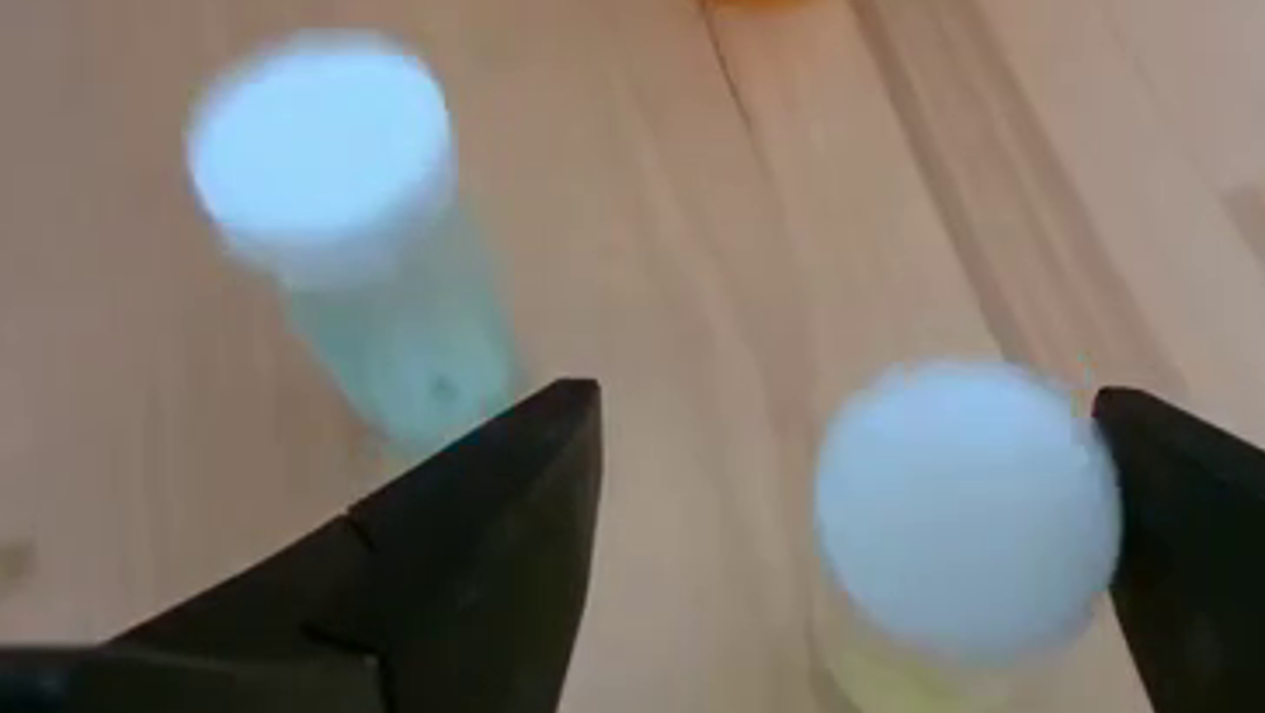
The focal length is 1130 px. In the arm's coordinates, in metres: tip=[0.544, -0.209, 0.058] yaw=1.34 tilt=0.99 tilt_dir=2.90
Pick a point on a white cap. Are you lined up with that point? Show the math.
White cap: pixel (964, 478)
Spot straight below the gripper: (850, 444)
Offset right in the picture: about 0.007 m
Offset up in the picture: about -0.010 m
Picture right, in the arm's axes = (cos(yaw), sin(yaw)) = (cos(1.34), sin(1.34)) = (0.229, 0.973)
Picture up, in the arm's axes = (-sin(yaw), cos(yaw)) = (-0.973, 0.229)
Move = offset right * picture right + offset up * picture up = 0.007 * (0.229, 0.973) + (-0.010) * (-0.973, 0.229) = (0.011, 0.005) m
Target = tip + move = (0.544, -0.209) + (0.011, 0.005) = (0.555, -0.204) m
Length of the move = sqrt(0.011^2 + 0.005^2) = 0.012 m
Lined up (within 0.02 m)? 0.012 < 0.02, so yes
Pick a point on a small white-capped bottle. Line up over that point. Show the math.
Small white-capped bottle: pixel (324, 168)
Spot straight below the gripper: (850, 444)
Offset right in the picture: about -0.053 m
Offset up in the picture: about 0.025 m
Picture right, in the arm's axes = (cos(yaw), sin(yaw)) = (cos(1.34), sin(1.34)) = (0.229, 0.973)
Picture up, in the arm's axes = (-sin(yaw), cos(yaw)) = (-0.973, 0.229)
Move = offset right * picture right + offset up * picture up = -0.053 * (0.229, 0.973) + 0.025 * (-0.973, 0.229) = (-0.036, -0.046) m
Target = tip + move = (0.544, -0.209) + (-0.036, -0.046) = (0.508, -0.255) m
Length of the move = sqrt((-0.036)^2 + (-0.046)^2) = 0.058 m
Already lined up (within 0.02 m)? 0.058 >= 0.02, so no
